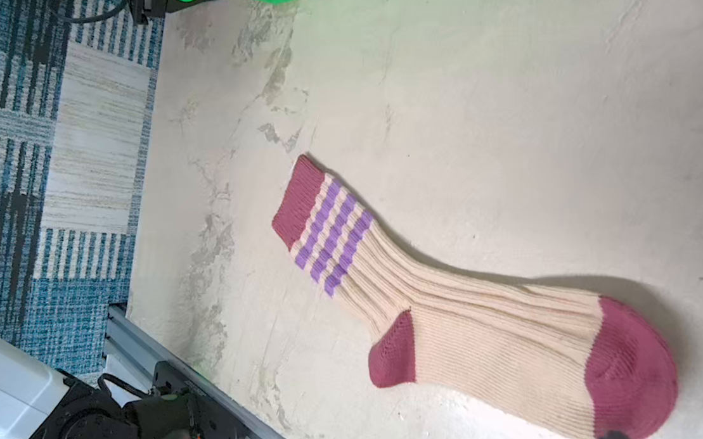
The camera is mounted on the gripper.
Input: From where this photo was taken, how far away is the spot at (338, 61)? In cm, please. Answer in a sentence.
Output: From the viewpoint of this photo, the spot at (338, 61) is 37.8 cm away.
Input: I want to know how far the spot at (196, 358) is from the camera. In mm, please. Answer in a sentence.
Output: The z-distance from the camera to the spot at (196, 358) is 514 mm.
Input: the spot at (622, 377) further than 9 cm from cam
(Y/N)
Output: Y
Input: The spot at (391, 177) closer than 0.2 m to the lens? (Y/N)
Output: N
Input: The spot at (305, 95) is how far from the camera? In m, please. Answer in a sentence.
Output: In camera coordinates, the spot at (305, 95) has a depth of 0.408 m.
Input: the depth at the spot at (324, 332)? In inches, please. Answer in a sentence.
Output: Looking through the camera, the spot at (324, 332) is about 14.2 in away.
